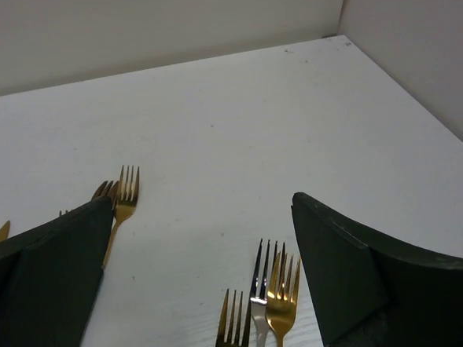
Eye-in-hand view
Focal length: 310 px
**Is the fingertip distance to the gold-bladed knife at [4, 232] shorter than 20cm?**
no

